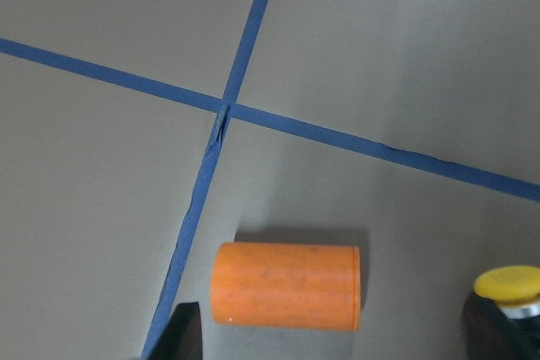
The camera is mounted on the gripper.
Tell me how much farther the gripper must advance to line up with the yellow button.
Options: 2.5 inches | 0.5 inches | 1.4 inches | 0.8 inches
2.5 inches
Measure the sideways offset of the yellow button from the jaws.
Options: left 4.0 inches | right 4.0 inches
right 4.0 inches
